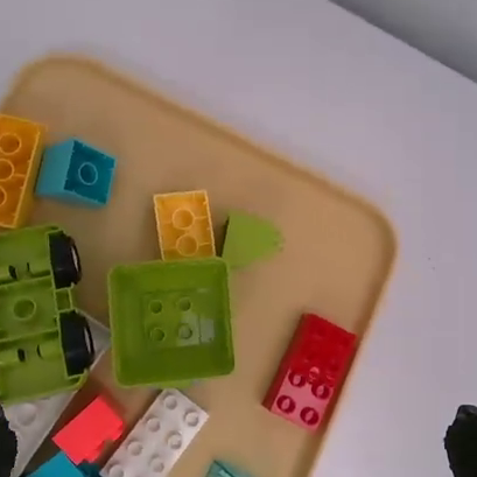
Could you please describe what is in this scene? A tan tray with rounded corners sits on a pale surface and holds an assortment of toy building blocks in red, yellow-orange, white, blue and green. Among them are a green open box-like piece and a green piece with black wheels. Dark parts, probably of the gripper, show at the left and right edges.
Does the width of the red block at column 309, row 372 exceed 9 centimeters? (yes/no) no
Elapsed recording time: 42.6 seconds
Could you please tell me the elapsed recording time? 42.6 seconds
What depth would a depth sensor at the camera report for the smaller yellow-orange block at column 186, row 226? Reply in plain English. 27.3 centimeters, roughly.
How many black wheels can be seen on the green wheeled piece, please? Two
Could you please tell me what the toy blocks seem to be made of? Plastic
